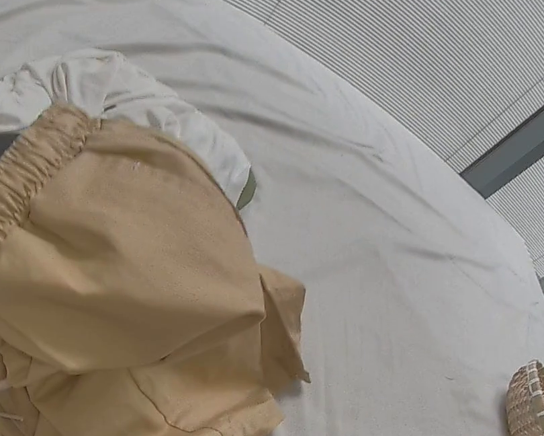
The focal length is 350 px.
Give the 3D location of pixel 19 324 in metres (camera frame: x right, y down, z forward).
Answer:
(-0.116, 0.041, 0.133)

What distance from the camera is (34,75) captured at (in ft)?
1.112

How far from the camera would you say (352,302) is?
45.0 cm

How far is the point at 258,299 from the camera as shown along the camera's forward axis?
17.7cm

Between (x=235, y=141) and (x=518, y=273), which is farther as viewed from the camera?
(x=518, y=273)

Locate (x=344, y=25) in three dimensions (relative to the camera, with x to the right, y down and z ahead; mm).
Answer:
(236, -669, 1177)

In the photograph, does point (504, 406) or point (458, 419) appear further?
point (504, 406)

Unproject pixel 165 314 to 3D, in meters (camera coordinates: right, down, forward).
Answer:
(-0.049, 0.042, 0.149)

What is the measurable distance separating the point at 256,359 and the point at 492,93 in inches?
56.48

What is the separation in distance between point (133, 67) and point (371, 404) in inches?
19.46

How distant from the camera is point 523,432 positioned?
0.412 metres

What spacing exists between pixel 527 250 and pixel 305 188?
158.1 cm

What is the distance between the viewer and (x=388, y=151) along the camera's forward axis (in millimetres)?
918

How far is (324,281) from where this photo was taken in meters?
0.445

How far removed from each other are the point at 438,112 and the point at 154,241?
1431 mm

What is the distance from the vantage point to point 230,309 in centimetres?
16.2

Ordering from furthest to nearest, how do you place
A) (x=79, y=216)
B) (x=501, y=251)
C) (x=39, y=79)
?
(x=501, y=251), (x=39, y=79), (x=79, y=216)

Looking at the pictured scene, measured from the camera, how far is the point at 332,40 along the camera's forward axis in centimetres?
120.9

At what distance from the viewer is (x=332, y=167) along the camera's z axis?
2.148 ft

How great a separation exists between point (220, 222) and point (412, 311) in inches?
17.02

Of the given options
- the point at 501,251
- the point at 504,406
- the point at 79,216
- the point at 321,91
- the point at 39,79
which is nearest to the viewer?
the point at 79,216

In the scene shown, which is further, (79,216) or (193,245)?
(193,245)

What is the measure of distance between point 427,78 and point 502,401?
113.9cm
